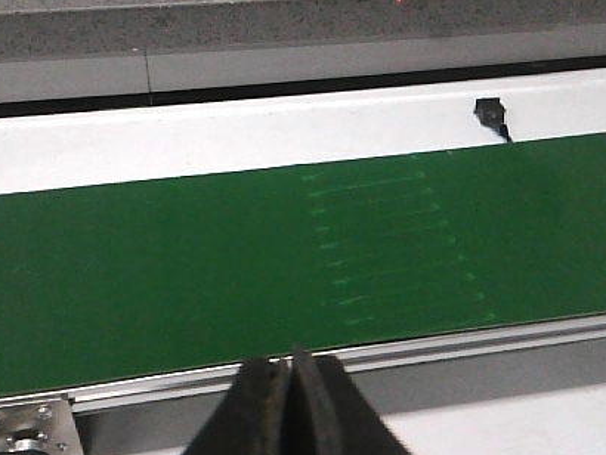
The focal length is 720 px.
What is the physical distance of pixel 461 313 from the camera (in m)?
0.39

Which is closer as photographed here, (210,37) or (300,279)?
(300,279)

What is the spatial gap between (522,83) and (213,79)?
283 millimetres

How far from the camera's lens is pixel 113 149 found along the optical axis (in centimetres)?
58.7

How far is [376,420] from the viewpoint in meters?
0.10

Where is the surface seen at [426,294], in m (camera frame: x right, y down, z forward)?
(0.068, 0.037, 0.399)

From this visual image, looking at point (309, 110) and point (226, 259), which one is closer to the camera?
point (226, 259)

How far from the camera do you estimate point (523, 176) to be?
472mm

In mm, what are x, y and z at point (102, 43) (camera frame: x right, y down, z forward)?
(-160, -147, 580)

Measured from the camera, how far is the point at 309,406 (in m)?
0.10

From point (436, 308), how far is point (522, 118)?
0.31m

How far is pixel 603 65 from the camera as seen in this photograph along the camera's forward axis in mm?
699

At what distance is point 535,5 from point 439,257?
12.31 inches

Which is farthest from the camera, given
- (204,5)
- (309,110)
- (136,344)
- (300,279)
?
(309,110)

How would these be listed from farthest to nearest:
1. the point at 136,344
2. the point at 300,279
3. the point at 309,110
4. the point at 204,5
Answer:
the point at 309,110, the point at 204,5, the point at 300,279, the point at 136,344

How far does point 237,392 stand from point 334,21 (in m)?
0.54

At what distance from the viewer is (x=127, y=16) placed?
56.6 centimetres

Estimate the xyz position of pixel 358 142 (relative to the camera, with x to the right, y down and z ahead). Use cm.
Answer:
(4.6, -7.1, 60.5)

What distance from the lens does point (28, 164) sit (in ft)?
1.87

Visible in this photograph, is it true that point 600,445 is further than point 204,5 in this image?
No

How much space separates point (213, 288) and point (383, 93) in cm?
32.4

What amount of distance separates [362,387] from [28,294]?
7.88 inches

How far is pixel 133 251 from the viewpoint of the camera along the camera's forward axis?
0.42 m
